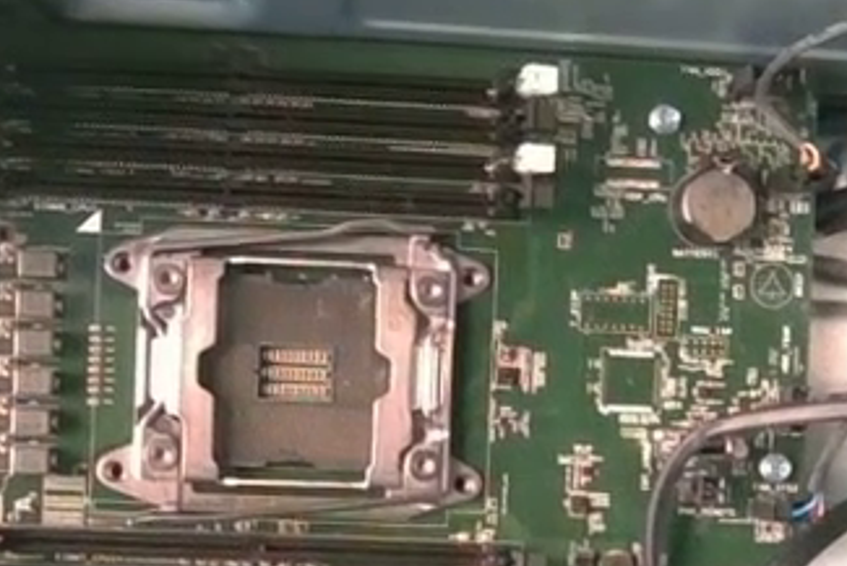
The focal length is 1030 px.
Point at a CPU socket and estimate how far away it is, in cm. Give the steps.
Location: (295, 350)
Edges: (139, 367), (452, 367)
Size in the image = 452 − 139 = 313 px
Real size ≈ 8.4 cm
Depth = focal length × real size ÷ size in the image = 1030 × 8.4 ÷ 313 = 27.6 cm
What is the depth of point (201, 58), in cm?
27.6
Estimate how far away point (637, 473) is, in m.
0.284
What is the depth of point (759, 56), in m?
0.278
